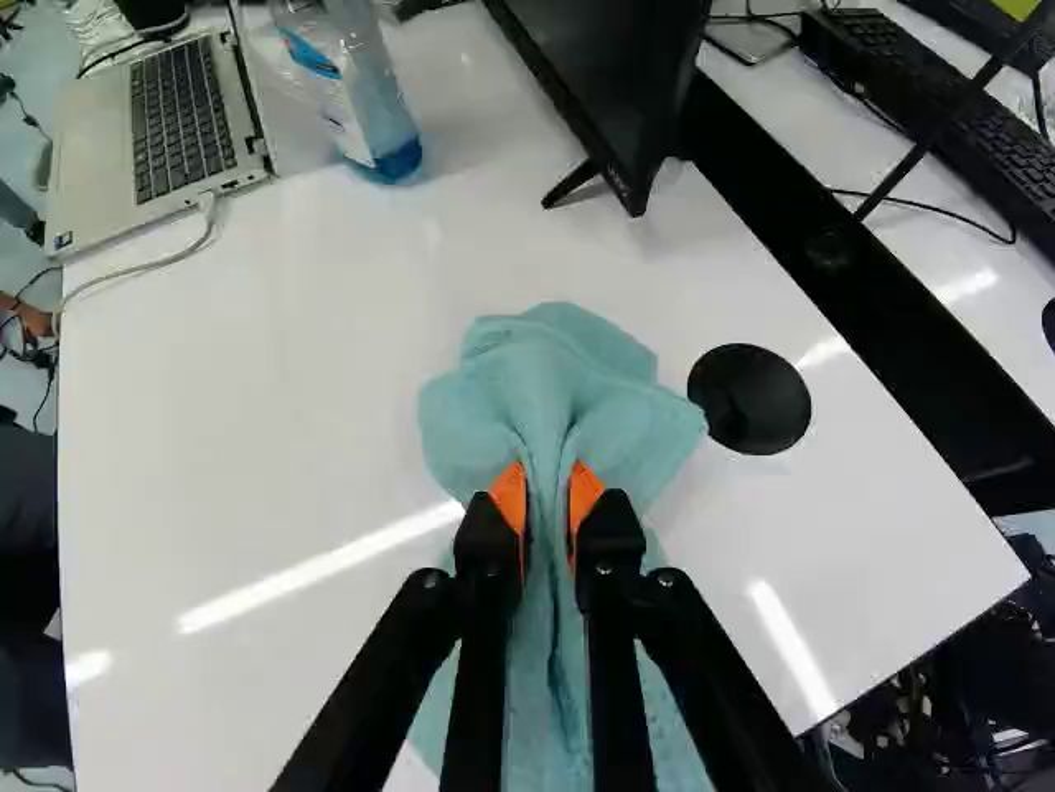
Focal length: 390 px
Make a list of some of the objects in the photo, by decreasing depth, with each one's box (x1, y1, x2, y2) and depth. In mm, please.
1. black keyboard: [130, 38, 236, 205]; 401 mm
2. silver laptop: [45, 0, 274, 256]; 396 mm
3. black computer mouse: [687, 343, 813, 455]; 288 mm
4. clear plastic bottle: [269, 0, 422, 183]; 282 mm
5. black monitor: [485, 0, 710, 216]; 253 mm

